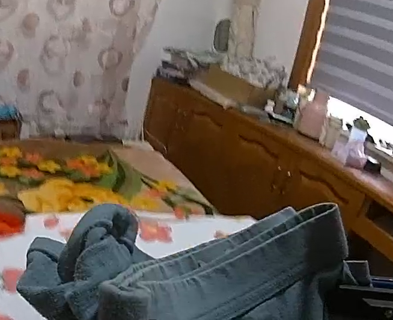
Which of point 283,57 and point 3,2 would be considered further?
point 283,57

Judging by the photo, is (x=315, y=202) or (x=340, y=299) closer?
(x=340, y=299)

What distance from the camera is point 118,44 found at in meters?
2.048

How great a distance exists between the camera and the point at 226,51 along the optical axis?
2288 millimetres

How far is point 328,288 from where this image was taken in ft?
0.562

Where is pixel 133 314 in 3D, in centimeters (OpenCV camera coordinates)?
(-1.5, 3.9, 8.7)

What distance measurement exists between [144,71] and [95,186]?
1.264 metres

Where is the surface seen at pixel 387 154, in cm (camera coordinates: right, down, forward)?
(91.1, -7.5, 160.5)

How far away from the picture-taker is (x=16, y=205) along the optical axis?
2.908 feet

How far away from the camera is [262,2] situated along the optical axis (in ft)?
7.017

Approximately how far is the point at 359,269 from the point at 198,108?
6.157ft

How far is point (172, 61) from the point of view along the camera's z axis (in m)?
2.228

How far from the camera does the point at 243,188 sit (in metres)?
1.779

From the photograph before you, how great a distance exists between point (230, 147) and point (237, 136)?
7.3 cm

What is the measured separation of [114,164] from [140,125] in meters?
1.051

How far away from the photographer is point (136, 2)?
2.017m

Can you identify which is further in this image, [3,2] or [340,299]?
[3,2]
